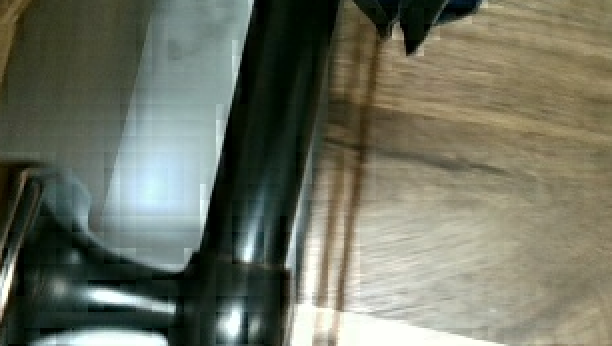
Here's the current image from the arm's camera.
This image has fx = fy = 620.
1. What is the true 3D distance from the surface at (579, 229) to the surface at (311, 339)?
about 101 millimetres
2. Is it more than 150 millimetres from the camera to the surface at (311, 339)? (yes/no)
yes
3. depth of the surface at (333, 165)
about 215 millimetres
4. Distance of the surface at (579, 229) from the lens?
about 221 millimetres
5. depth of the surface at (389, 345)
about 212 millimetres
